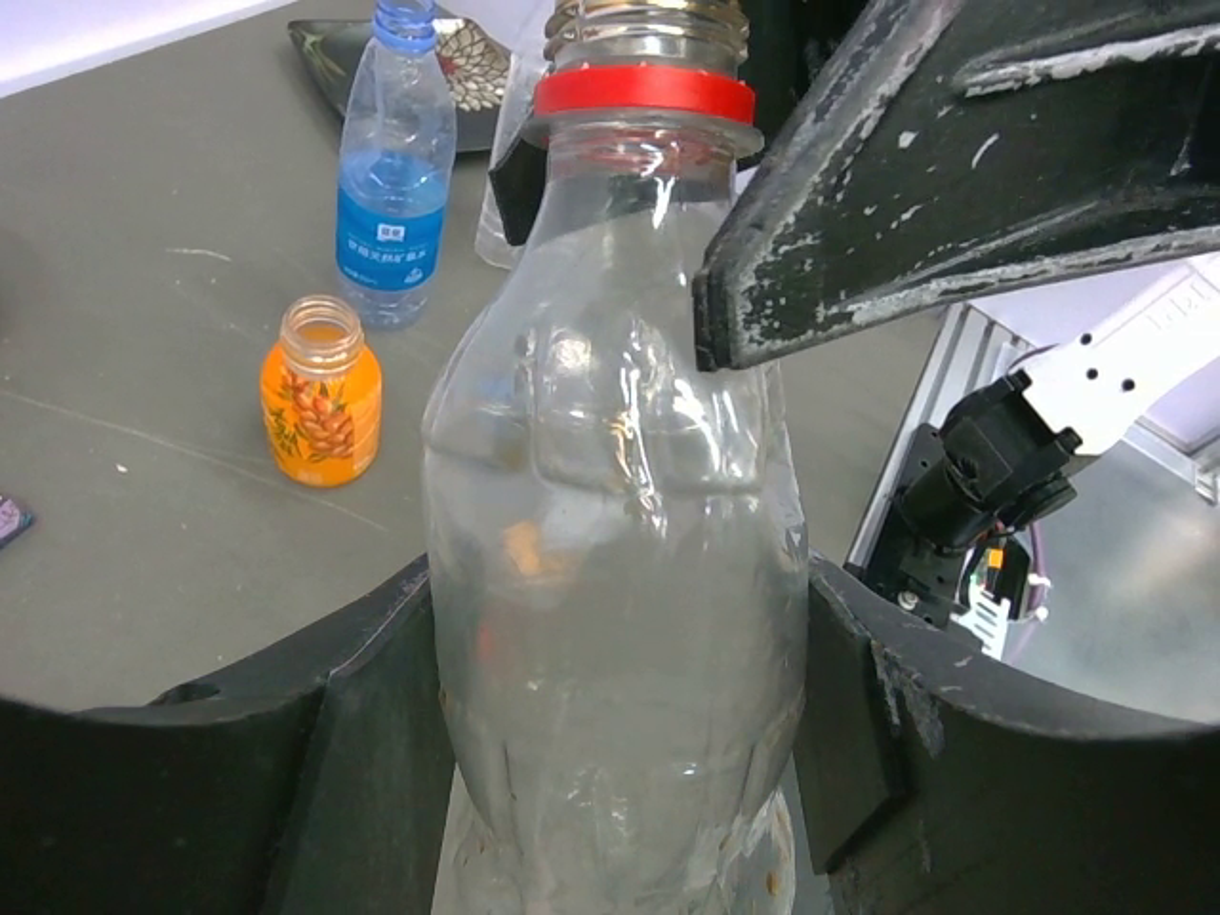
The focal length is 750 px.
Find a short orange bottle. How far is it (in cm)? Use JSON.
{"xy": [319, 372], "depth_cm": 38.0}
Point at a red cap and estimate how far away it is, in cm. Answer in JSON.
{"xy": [645, 84], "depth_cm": 8.6}
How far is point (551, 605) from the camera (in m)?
0.09
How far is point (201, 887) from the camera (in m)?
0.06
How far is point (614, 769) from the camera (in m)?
0.10
